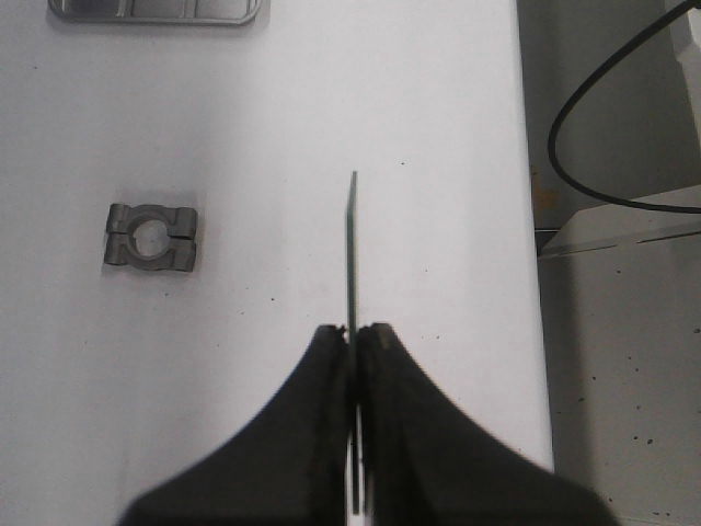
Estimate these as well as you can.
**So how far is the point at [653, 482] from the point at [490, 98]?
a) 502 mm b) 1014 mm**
a

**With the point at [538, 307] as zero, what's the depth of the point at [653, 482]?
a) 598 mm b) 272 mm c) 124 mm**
b

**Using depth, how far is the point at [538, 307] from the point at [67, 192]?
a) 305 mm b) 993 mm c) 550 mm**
a

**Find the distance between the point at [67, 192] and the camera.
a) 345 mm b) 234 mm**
a

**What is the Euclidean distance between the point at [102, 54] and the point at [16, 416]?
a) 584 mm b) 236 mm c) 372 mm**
b

